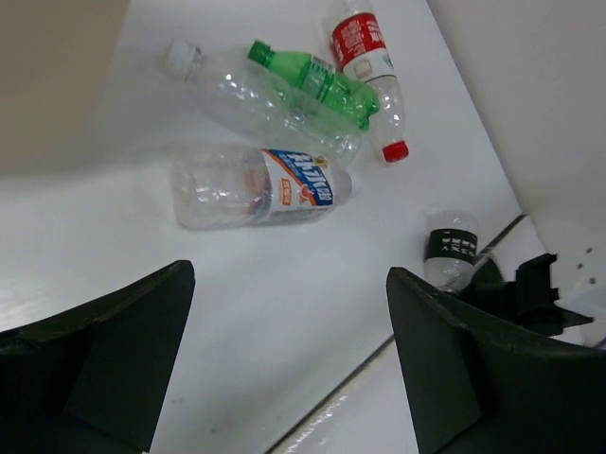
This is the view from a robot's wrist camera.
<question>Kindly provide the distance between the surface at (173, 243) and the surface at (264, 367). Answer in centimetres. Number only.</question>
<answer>14.0</answer>
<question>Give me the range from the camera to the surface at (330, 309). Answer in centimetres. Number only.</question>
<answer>40.1</answer>
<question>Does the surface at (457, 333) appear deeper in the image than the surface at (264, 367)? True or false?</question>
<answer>False</answer>
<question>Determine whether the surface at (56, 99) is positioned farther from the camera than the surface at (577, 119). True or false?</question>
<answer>False</answer>
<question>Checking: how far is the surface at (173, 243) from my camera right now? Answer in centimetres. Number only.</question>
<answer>32.3</answer>
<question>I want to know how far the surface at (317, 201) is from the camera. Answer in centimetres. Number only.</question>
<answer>35.2</answer>
